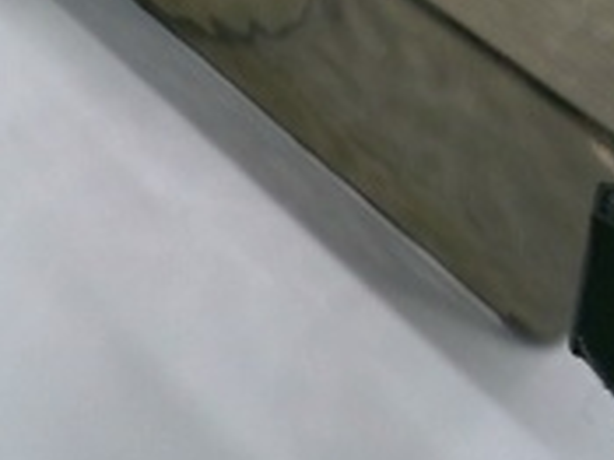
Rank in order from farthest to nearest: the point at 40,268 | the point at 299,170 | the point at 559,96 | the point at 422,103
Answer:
the point at 299,170
the point at 40,268
the point at 422,103
the point at 559,96

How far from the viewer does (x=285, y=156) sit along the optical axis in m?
0.230

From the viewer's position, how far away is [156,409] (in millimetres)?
190

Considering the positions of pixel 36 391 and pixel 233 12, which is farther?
pixel 233 12

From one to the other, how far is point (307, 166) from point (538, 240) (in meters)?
0.072

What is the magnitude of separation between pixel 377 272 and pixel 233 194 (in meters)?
0.046

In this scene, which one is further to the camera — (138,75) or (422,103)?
(138,75)

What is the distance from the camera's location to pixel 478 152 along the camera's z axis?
178 mm

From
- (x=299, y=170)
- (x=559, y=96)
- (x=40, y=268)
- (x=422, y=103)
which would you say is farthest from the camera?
(x=299, y=170)

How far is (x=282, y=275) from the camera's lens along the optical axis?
213mm

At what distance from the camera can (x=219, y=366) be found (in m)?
0.198

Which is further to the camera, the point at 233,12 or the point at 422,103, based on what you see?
the point at 233,12

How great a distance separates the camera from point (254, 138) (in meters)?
0.231

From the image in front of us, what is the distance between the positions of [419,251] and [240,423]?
7.0cm

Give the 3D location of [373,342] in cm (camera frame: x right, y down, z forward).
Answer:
(1.6, 2.9, 20.9)

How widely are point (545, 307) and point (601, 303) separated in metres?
0.112

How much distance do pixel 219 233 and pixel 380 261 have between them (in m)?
0.045

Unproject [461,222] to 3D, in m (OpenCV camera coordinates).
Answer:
(0.037, -0.002, 0.200)

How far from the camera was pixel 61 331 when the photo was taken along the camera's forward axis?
19.4 cm

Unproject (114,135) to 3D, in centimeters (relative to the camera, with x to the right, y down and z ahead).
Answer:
(-5.8, -2.8, 22.3)

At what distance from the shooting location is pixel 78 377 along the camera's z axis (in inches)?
7.47

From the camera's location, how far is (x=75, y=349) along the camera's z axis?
7.59 inches

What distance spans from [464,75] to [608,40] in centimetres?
13.2
